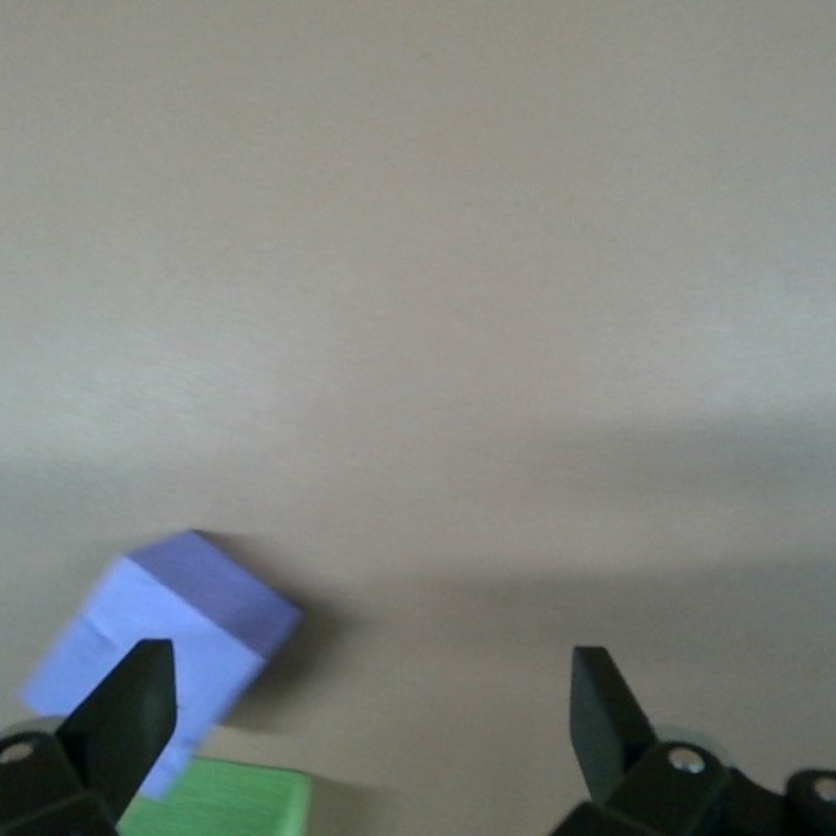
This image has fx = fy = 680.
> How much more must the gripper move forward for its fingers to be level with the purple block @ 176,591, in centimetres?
6.3
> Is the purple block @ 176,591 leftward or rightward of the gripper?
left
